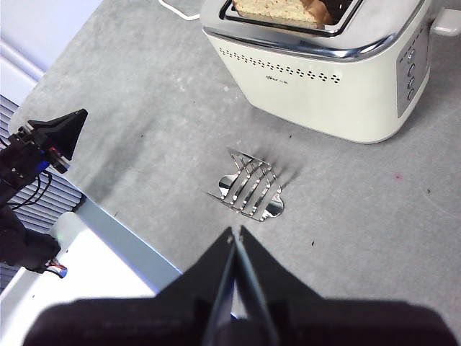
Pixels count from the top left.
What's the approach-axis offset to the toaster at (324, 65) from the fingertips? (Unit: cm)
22.1 centimetres

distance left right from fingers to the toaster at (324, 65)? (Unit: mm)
Right by 83 millimetres

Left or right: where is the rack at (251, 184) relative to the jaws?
Right

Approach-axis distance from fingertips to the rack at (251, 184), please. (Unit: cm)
33.5 centimetres

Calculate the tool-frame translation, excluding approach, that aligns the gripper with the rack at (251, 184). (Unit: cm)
Right by 2.3 centimetres; down by 11.9 centimetres

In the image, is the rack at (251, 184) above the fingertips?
Yes

